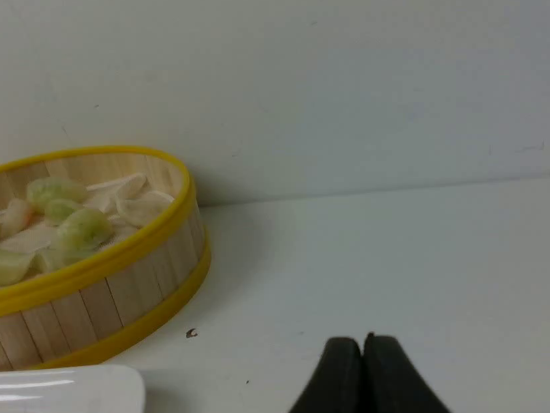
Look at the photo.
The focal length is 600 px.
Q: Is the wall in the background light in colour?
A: Yes, the wall in the background is light in colour.
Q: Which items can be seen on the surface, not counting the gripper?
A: Round yellow-rimmed basket, pale green and white pieces inside it, white dish
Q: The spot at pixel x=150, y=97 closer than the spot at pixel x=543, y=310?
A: no
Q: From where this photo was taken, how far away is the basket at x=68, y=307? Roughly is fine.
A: around 16 in
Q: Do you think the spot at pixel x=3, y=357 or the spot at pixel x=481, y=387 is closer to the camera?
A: the spot at pixel x=481, y=387
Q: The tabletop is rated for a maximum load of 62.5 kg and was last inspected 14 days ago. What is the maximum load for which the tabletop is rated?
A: 62.5 kg
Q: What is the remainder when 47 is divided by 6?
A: The remainder is 5
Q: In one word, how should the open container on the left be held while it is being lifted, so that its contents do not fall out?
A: Level
